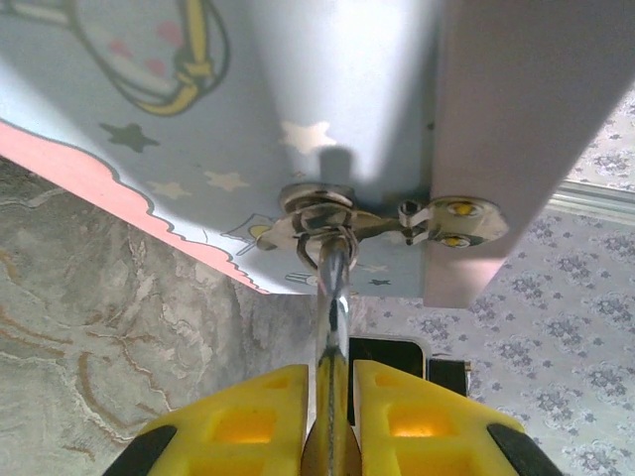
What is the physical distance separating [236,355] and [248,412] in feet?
0.48

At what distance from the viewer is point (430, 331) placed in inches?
26.04

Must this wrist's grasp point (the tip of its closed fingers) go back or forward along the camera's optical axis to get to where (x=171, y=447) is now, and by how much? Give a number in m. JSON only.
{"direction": "back", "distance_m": 0.035}

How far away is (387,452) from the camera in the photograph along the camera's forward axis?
0.185ft

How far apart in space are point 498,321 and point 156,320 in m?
0.63

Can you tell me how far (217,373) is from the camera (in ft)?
0.64

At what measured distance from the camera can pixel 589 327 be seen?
619 mm

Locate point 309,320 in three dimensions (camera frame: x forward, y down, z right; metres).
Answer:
(0.313, 0.066, -0.011)

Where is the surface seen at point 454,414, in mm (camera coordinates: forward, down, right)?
(67, 30, 23)

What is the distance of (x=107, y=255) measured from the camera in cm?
11.6

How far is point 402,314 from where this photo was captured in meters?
0.68

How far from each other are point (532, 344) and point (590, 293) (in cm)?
13.5

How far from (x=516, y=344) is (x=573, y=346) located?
86 millimetres

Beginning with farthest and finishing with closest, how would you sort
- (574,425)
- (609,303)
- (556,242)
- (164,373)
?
1. (556,242)
2. (609,303)
3. (574,425)
4. (164,373)

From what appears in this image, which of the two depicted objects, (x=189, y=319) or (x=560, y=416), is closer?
(x=189, y=319)

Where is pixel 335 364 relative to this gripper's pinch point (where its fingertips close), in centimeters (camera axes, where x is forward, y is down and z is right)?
(-2.8, -1.4, 0.1)

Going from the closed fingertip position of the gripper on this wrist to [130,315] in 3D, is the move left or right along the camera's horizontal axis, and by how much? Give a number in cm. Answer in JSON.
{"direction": "left", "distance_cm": 6.6}

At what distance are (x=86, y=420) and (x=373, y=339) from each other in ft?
0.39

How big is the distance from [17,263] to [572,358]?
28.19 inches

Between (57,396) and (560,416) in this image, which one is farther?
(560,416)

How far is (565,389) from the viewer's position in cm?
58.9

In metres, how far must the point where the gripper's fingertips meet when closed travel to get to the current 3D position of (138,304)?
0.08

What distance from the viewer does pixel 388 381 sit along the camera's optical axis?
0.263 ft

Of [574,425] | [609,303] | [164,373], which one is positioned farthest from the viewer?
[609,303]

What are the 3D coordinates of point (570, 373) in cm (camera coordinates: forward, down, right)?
(59.6, 20.9, 38.3)

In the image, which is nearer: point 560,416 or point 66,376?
point 66,376

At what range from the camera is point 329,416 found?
6.3 cm
